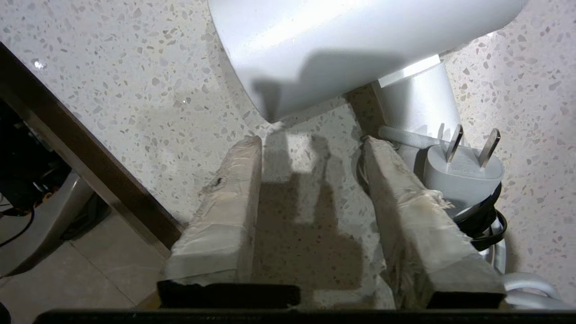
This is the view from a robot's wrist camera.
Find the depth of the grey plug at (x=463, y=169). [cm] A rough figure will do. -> 13
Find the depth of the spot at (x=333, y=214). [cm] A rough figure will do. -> 19
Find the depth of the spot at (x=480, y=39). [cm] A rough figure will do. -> 17
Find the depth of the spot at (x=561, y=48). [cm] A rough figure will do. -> 17
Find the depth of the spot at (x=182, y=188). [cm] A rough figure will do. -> 19
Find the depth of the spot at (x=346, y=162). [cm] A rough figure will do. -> 18
